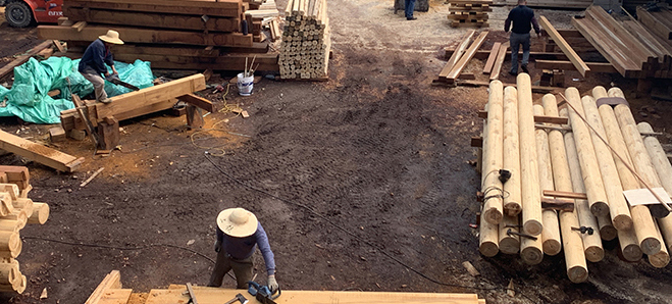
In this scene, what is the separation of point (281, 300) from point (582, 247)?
4.25m

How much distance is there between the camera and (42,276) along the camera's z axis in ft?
28.8

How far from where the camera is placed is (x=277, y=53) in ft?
53.5

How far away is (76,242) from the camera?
9516 mm

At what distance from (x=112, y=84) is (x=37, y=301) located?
21.9 feet

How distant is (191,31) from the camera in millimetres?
15699

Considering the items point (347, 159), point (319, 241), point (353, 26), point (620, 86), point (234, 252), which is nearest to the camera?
point (234, 252)

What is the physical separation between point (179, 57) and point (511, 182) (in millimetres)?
10018

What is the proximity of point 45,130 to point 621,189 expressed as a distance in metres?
11.2

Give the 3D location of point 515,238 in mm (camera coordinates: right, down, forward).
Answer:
(2452, 1177, 8400)

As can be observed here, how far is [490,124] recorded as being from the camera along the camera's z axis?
416 inches

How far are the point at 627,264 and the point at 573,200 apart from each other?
143 cm

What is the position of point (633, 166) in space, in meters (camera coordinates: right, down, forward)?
(4.63, 0.23, 9.57)

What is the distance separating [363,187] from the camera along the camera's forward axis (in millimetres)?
11264

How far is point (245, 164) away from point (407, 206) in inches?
130

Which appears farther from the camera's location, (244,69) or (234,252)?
(244,69)

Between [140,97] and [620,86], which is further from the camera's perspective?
[620,86]

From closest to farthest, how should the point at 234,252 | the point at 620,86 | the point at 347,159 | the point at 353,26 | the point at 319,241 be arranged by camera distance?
the point at 234,252, the point at 319,241, the point at 347,159, the point at 620,86, the point at 353,26

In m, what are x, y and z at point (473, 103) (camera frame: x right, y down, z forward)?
(3.36, -1.18, 15.00)

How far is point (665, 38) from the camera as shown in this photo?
52.3 ft

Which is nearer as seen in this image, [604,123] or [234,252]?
[234,252]

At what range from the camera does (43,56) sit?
54.9 ft

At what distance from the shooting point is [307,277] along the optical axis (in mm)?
8929
